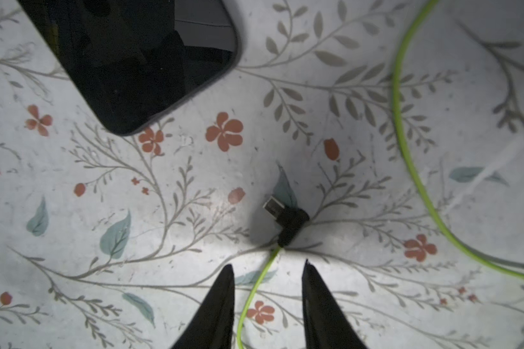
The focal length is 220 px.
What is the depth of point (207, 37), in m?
0.08
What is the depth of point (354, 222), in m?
0.10
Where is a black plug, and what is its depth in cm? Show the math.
Location: (292, 217)
Edges: (264, 205), (297, 233)
Span in pixels = sqrt((297 - 264)**2 + (233 - 205)**2) = 43 px
True span ~ 2.0 cm
Depth = focal length * true span / span in pixels = 220 * 2.0 / 43 = 10.2 cm
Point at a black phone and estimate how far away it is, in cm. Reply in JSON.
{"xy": [136, 28], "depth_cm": 8.4}
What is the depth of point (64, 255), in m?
0.12
